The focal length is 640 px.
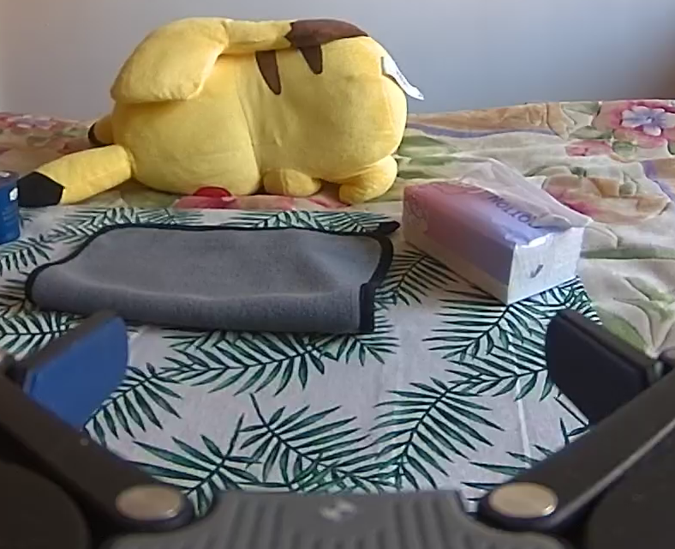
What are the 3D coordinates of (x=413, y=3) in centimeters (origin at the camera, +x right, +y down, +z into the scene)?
(21.0, -73.8, 162.0)

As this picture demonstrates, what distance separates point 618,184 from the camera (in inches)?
30.13

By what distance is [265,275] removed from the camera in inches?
21.12

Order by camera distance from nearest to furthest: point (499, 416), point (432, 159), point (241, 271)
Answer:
1. point (499, 416)
2. point (241, 271)
3. point (432, 159)

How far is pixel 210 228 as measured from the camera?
0.65 meters

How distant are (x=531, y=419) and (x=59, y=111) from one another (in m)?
1.94

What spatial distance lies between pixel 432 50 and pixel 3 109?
144.3cm

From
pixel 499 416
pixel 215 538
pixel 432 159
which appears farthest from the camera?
pixel 432 159

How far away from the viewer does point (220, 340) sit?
0.47 meters

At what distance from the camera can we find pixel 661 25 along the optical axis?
1544 millimetres

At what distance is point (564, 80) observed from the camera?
1.67 metres

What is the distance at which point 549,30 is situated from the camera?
160.4cm

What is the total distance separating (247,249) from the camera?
22.88 inches

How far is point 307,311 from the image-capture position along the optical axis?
18.56 inches

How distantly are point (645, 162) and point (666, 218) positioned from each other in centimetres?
17.5

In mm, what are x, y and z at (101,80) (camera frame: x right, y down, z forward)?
(-748, -590, 1831)

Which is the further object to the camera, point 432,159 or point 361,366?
point 432,159

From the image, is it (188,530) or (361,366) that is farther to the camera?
(361,366)

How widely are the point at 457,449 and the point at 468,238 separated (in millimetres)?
215

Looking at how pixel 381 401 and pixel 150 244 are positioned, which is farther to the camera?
pixel 150 244

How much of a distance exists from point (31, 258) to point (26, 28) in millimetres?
1571

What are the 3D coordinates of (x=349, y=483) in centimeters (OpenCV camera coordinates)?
(0.6, 11.6, 34.0)

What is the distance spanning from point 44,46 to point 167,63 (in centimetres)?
138.3
